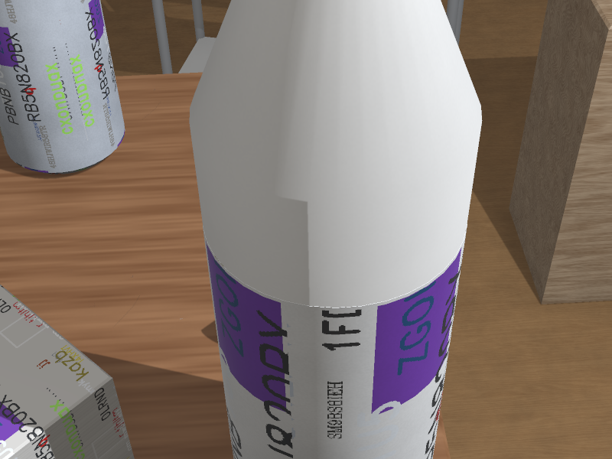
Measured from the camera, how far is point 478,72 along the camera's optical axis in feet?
7.241

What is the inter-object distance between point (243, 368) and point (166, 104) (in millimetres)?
323

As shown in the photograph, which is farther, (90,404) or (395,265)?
(90,404)

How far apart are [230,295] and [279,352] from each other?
0.021 m

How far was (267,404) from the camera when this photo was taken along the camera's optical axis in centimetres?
26.7

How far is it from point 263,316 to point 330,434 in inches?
2.03

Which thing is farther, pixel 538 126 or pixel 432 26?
pixel 538 126

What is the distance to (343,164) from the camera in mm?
200

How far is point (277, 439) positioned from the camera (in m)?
0.277

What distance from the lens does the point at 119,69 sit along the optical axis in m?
2.245

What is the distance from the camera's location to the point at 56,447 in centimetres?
30.1

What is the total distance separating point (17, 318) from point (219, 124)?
0.509 ft

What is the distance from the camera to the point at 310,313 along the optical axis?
23.0cm

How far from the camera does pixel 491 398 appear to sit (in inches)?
58.56

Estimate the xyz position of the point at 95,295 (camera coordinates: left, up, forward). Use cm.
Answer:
(10.4, -3.3, 43.7)

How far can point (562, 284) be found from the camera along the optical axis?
160.2 centimetres

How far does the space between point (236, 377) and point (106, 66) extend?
10.44 inches

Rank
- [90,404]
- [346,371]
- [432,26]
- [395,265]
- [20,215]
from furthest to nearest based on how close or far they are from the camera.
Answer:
1. [20,215]
2. [90,404]
3. [346,371]
4. [395,265]
5. [432,26]

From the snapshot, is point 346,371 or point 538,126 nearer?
point 346,371

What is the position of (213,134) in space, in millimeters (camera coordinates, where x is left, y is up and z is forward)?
(22, 23, 214)

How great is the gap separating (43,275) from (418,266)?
274 mm

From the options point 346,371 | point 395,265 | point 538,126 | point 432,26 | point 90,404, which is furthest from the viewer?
point 538,126

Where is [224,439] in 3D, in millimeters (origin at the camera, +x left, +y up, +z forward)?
(35, -89, 375)
